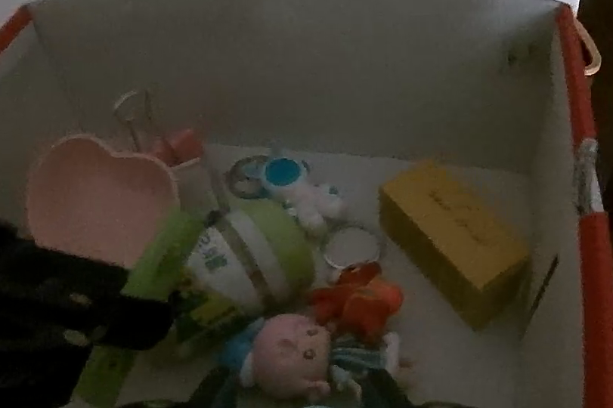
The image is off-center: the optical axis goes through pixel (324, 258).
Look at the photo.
How many inches is the green-and-white jar from the camera along each axis? The axes are x right, y down, z forward; give signed x, y, z.
(-0.8, 0.2, 8.2)
What is the camera-relative position of the red toy, in inches, with the axes x right, y down, z forward?
(0.7, 0.9, 7.9)
Using the camera axes x right, y down, z forward, what are the x, y, z coordinates of the pink-faced doll in inches?
(-0.2, 1.6, 7.5)
